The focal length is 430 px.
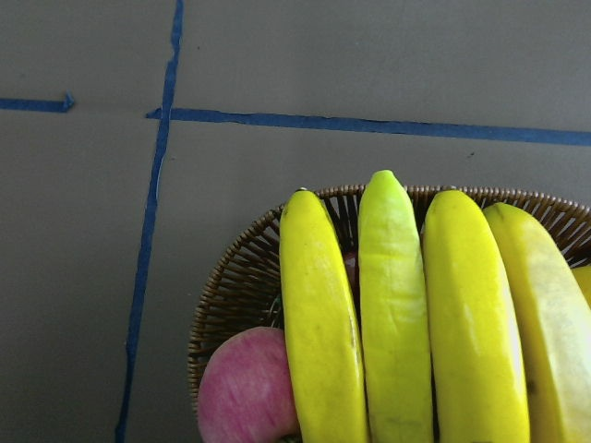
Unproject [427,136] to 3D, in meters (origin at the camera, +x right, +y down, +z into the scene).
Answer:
(0.098, -0.063, 0.320)

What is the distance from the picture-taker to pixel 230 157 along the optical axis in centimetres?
34.3

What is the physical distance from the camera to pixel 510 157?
1.013ft

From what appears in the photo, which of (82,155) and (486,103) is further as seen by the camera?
(82,155)

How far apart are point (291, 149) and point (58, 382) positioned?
27.0 centimetres

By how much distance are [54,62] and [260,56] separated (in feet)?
0.617

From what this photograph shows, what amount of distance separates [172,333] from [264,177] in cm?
14.3

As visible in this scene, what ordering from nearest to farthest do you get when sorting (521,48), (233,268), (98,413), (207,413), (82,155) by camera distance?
(207,413) < (233,268) < (521,48) < (98,413) < (82,155)

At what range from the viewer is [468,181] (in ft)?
1.022

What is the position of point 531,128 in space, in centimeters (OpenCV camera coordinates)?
(17.0, -6.6, 30.8)

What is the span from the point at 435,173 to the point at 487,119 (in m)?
0.054

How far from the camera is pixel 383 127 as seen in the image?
1.065ft

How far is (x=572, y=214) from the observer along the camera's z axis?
261 millimetres

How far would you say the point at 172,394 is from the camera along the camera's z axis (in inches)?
13.12

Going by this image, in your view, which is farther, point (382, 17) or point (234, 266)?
point (382, 17)

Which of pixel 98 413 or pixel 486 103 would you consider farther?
pixel 98 413

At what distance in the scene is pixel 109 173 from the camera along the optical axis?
0.359 metres

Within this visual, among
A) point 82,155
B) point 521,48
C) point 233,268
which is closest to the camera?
point 233,268

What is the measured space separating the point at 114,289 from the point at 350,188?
0.211m

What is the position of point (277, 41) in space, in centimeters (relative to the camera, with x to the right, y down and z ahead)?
(-1.5, -14.4, 34.6)

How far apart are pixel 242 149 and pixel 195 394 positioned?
184 millimetres

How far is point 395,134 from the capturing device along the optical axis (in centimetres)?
32.3

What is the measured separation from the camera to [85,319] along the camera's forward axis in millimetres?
351
